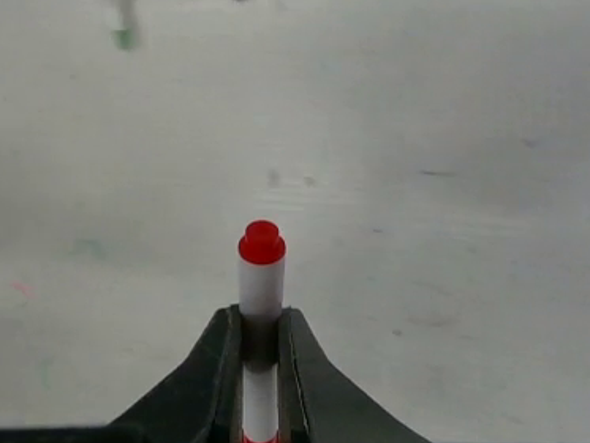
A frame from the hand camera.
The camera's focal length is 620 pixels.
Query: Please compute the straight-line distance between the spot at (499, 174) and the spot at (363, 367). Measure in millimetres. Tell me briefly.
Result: Just about 97mm.
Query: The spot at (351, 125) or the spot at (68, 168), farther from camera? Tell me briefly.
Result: The spot at (68, 168).
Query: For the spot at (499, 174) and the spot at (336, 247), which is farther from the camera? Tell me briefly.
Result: The spot at (336, 247), by depth.
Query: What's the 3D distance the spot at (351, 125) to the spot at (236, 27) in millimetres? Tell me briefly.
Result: Somewhere around 57mm.
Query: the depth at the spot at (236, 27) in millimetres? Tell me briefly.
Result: About 229mm from the camera.
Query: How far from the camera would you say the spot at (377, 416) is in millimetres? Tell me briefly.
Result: The depth is 83mm.
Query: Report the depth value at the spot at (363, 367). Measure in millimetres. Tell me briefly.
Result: It's 257mm away.
